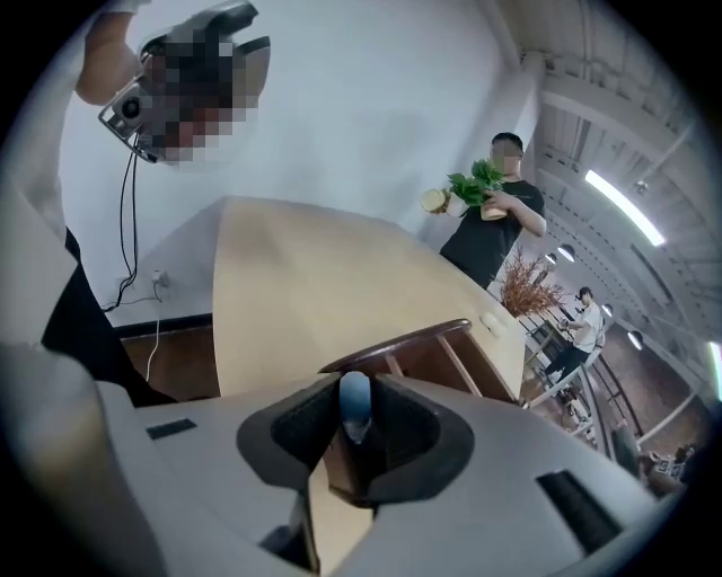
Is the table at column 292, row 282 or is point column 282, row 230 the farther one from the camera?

Point column 282, row 230

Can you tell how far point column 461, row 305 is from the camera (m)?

Approx. 0.489 m

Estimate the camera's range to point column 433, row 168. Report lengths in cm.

Approx. 96.9 cm

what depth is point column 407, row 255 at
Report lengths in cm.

Approx. 66.3 cm

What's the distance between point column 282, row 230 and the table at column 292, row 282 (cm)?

Approx. 23.1 cm

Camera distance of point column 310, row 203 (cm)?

Approx. 74.5 cm

